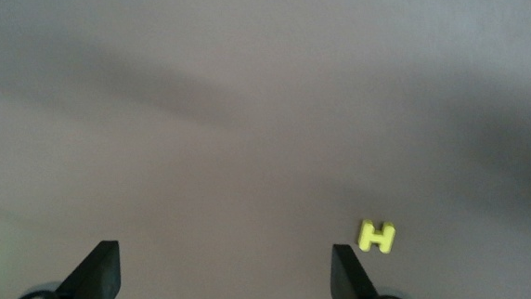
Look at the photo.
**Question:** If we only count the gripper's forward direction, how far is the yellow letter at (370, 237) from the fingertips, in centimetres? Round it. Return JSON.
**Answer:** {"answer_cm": 18}

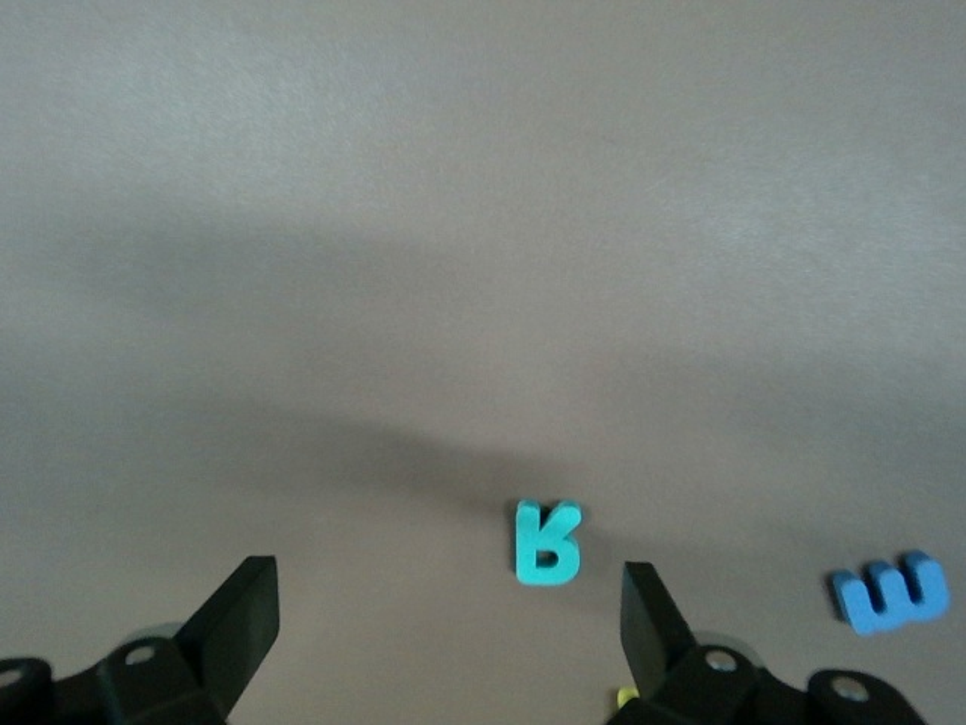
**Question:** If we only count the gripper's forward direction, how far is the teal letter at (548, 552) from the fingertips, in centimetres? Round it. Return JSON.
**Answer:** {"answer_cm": 7}

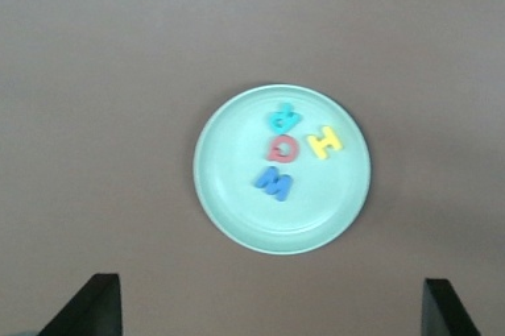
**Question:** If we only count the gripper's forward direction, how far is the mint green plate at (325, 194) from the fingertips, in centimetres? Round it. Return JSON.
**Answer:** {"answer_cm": 44}

